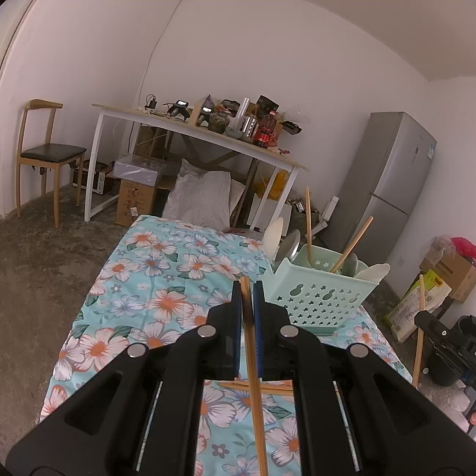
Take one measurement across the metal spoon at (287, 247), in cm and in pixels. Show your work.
Real size ≈ 6.0 cm
Opposite edges: (275, 269), (298, 230)
Apparent size = √((298 - 275)² + (269 - 230)²) = 45 px
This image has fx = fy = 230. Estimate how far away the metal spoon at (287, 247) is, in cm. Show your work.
Distance from the camera = focal length · real size / apparent size = 230 · 6.0 / 45 = 30.7 cm
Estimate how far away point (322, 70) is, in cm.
186.3
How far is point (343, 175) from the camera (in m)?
2.329
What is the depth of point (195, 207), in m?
1.570
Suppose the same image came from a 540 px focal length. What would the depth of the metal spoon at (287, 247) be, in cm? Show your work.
Distance from the camera = focal length · real size / apparent size = 540 · 6.0 / 45 = 72.0 cm
